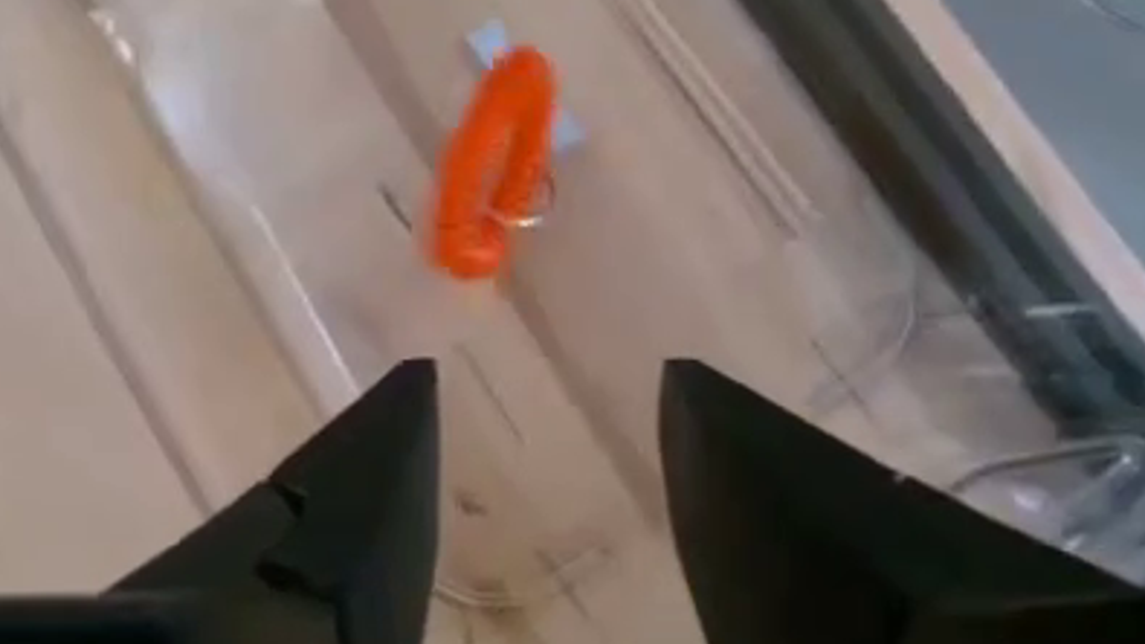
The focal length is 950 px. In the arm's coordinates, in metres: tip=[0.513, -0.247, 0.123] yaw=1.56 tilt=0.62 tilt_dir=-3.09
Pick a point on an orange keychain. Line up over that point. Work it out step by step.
Orange keychain: at (494, 158)
Going straight down, the gripper lands at: (538, 440)
Gap right in the picture ≈ -0.011 m
Gap up in the picture ≈ 0.065 m
Picture right, in the arm's axes = (cos(yaw), sin(yaw)) = (cos(1.56), sin(1.56)) = (0.011, 1.000)
Picture up, in the arm's axes = (-sin(yaw), cos(yaw)) = (-1.000, 0.011)
Move = gap right × picture right + gap up × picture up = -0.011 × (0.011, 1.000) + 0.065 × (-1.000, 0.011) = (-0.065, -0.010) m
New position = tip + move = (0.513, -0.247) + (-0.065, -0.010) = (0.448, -0.257) m
Length of the move = √((-0.065)² + (-0.010)²) = 0.066 m
Lined up before moving (within 0.02 m)? 0.066 ≥ 0.02, so no
